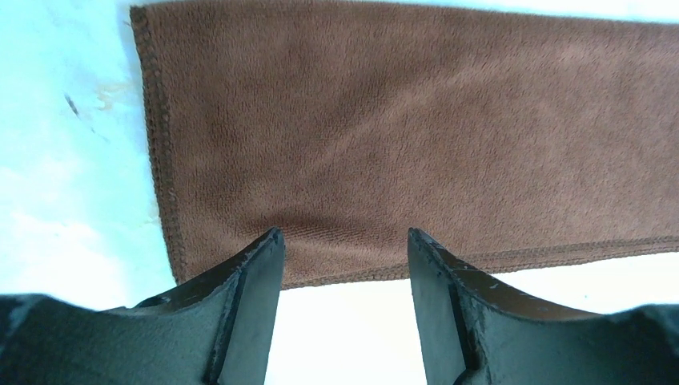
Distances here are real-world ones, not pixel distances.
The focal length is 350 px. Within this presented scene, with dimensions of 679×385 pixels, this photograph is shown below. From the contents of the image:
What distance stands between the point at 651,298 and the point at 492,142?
8.53 inches

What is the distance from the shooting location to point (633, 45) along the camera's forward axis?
20.4cm

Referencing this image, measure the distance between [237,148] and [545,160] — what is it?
0.18m

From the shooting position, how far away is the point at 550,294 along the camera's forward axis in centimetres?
25.3

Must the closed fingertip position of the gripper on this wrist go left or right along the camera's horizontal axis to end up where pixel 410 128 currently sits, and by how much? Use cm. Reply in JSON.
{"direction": "right", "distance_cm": 3.5}

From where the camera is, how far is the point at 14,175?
153mm

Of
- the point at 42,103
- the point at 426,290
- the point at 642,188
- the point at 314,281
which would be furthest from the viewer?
the point at 642,188

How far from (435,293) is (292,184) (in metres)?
0.10

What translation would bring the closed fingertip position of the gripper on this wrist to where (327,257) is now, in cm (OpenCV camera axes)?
(-1.0, 1.8, 5.2)

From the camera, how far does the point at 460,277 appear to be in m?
0.09

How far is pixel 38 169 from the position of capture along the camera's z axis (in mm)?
154

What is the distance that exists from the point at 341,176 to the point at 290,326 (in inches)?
3.85

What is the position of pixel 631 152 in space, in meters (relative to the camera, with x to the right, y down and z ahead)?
(0.191, -0.027, 0.229)

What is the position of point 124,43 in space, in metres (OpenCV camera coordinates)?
(-0.095, -0.064, 0.147)

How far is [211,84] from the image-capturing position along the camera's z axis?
160 millimetres

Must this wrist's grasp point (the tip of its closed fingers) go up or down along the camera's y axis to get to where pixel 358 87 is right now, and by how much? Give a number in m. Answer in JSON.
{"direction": "up", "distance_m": 0.072}

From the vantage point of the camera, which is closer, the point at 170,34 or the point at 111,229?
the point at 170,34

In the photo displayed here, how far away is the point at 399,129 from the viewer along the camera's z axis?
187 millimetres

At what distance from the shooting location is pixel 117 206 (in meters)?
0.17

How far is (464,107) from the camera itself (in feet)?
0.63

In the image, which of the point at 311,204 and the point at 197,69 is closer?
the point at 197,69

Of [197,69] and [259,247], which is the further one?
[197,69]

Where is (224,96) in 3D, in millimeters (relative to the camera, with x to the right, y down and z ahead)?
(-57, -45, 163)

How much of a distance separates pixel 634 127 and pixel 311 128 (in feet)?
0.69

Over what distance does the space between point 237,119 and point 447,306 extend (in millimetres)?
128

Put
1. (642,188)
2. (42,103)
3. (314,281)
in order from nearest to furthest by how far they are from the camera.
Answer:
(42,103), (314,281), (642,188)

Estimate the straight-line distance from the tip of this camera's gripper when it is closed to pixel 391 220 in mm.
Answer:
61
